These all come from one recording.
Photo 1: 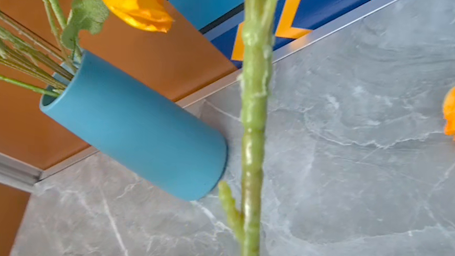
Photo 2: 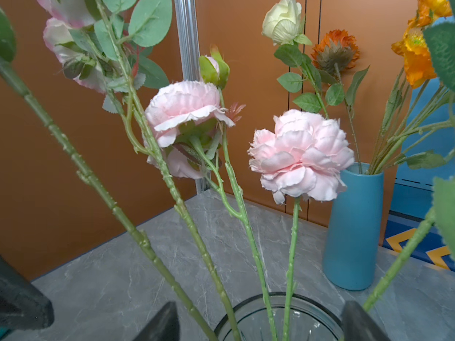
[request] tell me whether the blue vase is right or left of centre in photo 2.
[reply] Right.
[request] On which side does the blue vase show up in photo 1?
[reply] Left.
